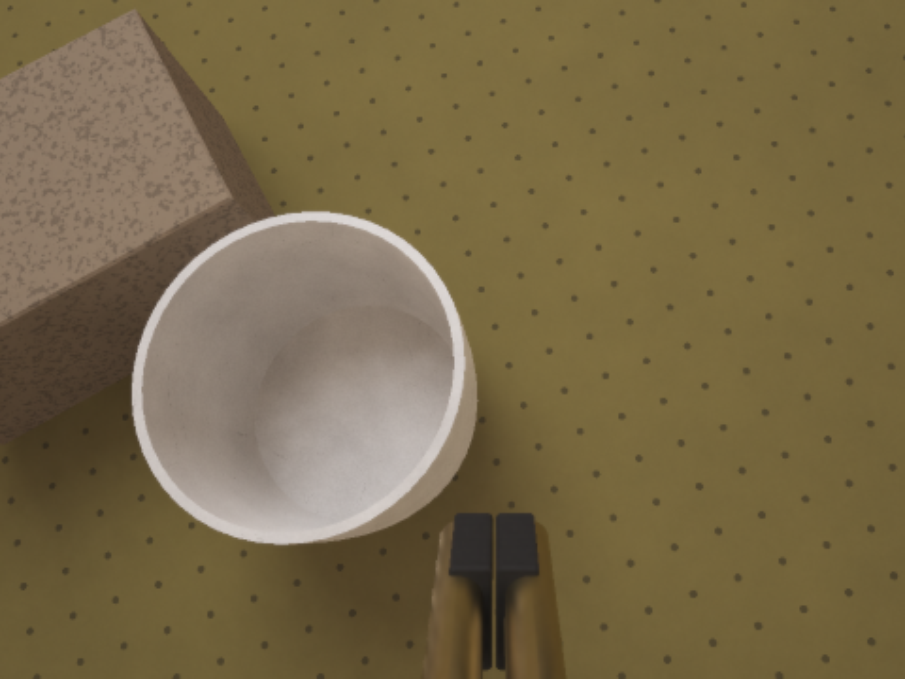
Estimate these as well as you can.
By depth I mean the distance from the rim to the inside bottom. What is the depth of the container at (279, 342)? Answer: Approximately 57 mm.
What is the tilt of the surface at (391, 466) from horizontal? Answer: Approximately 0°.
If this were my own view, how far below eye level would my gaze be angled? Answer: Approximately 72°.
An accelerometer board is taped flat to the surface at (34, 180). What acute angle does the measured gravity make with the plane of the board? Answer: Approximately 90°.
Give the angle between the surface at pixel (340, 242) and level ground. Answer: Approximately 89°.
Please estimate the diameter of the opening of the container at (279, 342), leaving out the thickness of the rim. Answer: Approximately 76 mm.
